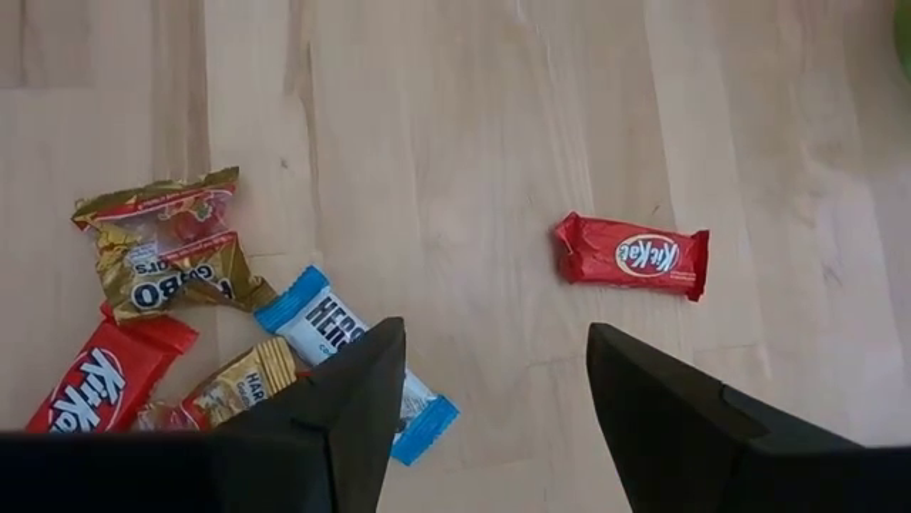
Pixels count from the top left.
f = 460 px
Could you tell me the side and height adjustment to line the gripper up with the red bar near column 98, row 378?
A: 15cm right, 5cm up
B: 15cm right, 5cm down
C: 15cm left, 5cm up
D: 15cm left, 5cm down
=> D
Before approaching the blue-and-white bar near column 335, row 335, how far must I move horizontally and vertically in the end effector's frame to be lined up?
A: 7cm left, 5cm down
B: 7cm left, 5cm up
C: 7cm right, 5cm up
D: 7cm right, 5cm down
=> A
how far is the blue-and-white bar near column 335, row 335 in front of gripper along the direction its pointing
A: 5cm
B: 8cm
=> B
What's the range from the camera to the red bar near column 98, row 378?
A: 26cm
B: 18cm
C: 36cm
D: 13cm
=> B
